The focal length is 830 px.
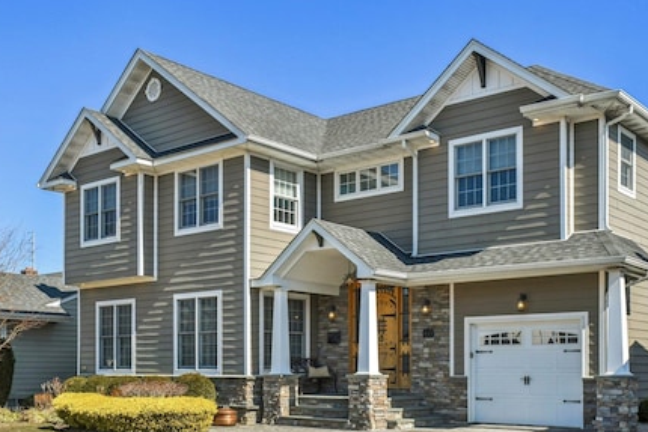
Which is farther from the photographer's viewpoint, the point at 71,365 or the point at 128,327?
the point at 71,365

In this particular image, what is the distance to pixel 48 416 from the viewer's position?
19.9 metres

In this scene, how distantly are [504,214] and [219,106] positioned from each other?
7.41 m

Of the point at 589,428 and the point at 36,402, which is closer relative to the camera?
the point at 589,428

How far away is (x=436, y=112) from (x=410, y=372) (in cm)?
580

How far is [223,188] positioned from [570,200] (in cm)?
801

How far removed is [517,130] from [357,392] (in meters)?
6.29

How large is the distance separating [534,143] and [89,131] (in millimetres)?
12254

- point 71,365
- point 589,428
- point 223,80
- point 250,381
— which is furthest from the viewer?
point 71,365

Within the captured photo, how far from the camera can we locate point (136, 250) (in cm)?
2124

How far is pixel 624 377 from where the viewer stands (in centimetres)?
1457

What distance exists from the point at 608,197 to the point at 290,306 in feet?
25.5

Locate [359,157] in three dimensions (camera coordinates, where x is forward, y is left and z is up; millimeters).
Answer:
(19743, -842, 1391)

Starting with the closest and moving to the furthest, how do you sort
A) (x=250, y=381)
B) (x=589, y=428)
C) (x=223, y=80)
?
(x=589, y=428) < (x=250, y=381) < (x=223, y=80)

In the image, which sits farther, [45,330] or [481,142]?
[45,330]

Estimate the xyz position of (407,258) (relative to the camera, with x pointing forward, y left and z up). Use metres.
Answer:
(18.40, -1.86, -0.94)

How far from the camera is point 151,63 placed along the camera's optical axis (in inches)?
843

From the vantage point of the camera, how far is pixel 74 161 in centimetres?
2336

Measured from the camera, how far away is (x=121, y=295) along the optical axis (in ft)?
72.9

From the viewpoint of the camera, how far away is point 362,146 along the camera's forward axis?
63.5 feet

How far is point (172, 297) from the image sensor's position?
20807 mm

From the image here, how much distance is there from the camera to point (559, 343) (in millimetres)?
16100

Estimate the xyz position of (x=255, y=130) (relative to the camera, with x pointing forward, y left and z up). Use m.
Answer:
(19.61, 1.61, 2.01)
